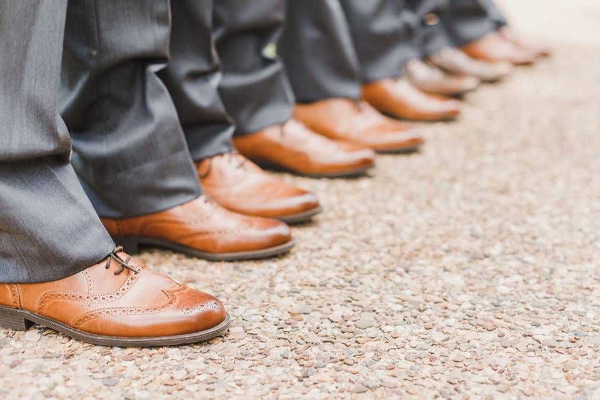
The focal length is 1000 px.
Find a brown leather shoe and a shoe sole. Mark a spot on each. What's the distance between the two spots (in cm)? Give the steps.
Brown leather shoe: pixel (204, 232), depth ≈ 141.2 cm
Shoe sole: pixel (210, 256), depth ≈ 142.0 cm
Offset in the image plane ≈ 3.6 cm
Depth offset = 142.0 - 141.2 = 0.8 cm
Distance = √(offset in the image plane² + depth offset²) = √(3.6² + 0.8²) = 3.7 cm
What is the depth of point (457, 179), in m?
1.78
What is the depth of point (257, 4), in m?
1.62
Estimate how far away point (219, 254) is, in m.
1.42
